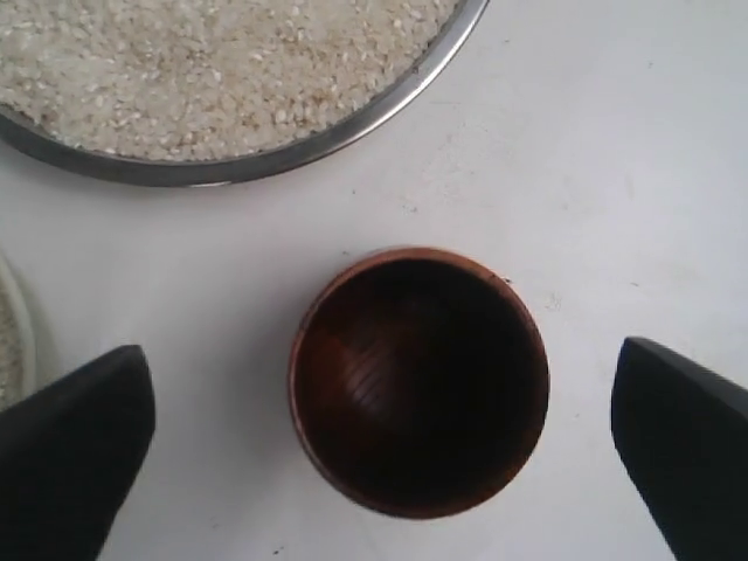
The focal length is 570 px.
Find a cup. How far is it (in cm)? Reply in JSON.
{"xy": [420, 380], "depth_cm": 21.2}
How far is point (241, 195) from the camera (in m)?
0.229
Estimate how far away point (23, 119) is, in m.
0.197
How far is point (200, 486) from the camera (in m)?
0.217
